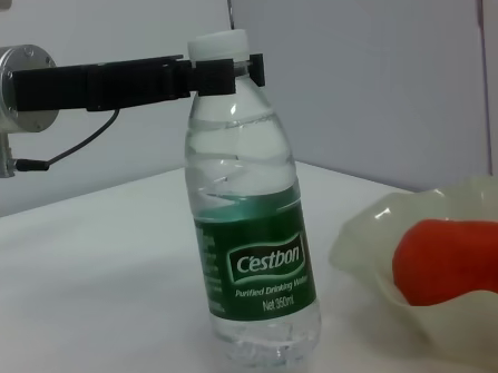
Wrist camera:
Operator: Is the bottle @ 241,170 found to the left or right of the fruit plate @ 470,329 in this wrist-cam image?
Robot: left
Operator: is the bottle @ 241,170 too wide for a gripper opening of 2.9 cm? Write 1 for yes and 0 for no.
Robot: 1
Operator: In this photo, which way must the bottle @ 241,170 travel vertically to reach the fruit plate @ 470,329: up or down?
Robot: down
